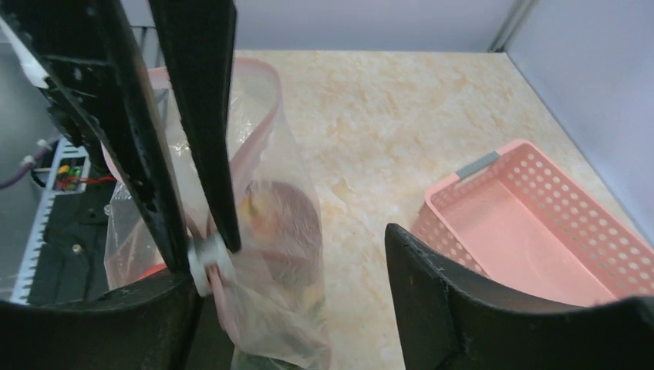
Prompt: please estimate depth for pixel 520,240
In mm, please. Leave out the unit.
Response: 473

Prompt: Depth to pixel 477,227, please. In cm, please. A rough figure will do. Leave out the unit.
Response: 47

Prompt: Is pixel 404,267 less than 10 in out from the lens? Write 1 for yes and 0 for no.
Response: 1

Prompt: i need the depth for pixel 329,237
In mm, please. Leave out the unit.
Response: 434

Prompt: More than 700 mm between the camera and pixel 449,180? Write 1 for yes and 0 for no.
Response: 0

